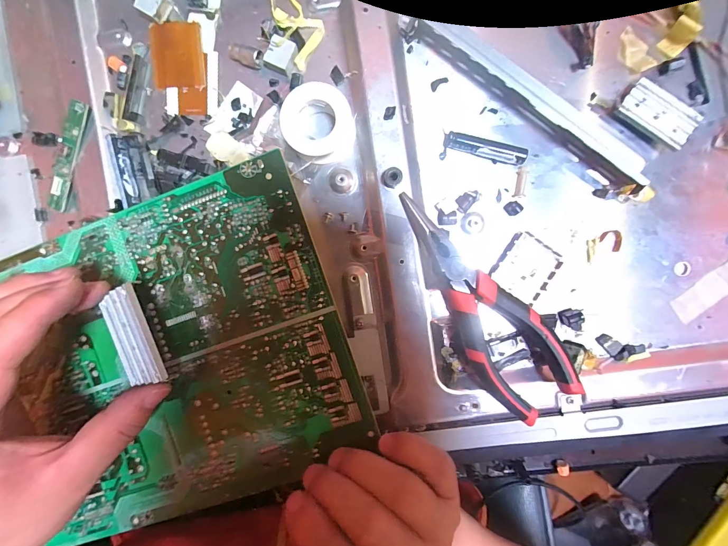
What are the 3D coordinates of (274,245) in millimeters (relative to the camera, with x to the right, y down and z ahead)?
(-54, -17, 201)

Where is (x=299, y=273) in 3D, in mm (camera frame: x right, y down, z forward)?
(-39, 0, 201)

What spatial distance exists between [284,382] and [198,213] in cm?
11.7

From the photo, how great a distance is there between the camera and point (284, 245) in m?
0.200

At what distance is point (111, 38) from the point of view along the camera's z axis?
0.722ft

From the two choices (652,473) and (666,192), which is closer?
(666,192)

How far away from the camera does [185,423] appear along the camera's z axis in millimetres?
210

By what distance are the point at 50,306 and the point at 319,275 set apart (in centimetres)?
12.8

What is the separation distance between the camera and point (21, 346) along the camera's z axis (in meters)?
0.147

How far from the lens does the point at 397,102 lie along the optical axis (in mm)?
214

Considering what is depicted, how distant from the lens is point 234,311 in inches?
8.08

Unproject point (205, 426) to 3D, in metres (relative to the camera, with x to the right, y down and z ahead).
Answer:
(-0.100, 0.097, 0.209)

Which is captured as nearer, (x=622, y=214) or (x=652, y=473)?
(x=622, y=214)

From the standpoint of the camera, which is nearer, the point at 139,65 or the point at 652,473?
the point at 139,65

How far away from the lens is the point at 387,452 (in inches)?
7.51

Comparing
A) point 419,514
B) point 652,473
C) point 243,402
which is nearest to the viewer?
point 419,514

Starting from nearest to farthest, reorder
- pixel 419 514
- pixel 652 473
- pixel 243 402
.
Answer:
pixel 419 514
pixel 243 402
pixel 652 473

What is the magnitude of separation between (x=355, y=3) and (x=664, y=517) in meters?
0.702

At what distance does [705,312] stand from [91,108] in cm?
42.6

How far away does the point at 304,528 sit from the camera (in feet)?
0.542

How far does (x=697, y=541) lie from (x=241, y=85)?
2.400 ft

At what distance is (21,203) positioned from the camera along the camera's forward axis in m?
0.227

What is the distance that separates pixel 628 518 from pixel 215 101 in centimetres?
74.8
